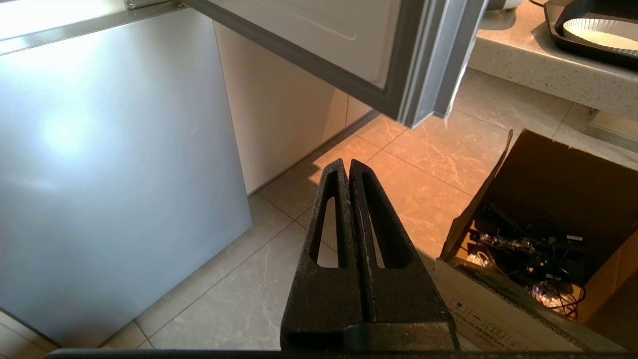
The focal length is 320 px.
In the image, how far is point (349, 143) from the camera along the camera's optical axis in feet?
5.085

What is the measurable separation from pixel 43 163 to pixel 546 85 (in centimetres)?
80.3

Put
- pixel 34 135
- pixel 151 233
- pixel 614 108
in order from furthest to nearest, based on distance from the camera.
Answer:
pixel 151 233 → pixel 34 135 → pixel 614 108

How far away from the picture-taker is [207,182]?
2.952 feet

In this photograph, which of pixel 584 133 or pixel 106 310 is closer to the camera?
pixel 106 310

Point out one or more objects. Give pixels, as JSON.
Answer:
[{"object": "carton", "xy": [498, 299]}]

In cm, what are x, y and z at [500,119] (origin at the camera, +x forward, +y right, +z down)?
(169.1, 95.8, -32.4)

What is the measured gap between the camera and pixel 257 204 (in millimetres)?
1276

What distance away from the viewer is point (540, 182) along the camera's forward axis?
1.021 m

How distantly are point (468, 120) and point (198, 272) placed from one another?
1.470 meters

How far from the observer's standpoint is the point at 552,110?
174.4 cm

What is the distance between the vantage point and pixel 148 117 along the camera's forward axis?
68.5cm

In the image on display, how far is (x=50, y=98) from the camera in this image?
0.540 m

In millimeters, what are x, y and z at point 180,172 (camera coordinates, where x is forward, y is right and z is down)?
(816, -354, -20)

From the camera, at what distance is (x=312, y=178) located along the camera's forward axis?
1378mm

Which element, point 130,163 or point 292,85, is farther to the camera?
point 292,85

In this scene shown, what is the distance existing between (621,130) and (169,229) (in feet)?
6.731

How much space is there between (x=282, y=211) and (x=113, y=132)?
0.705 m
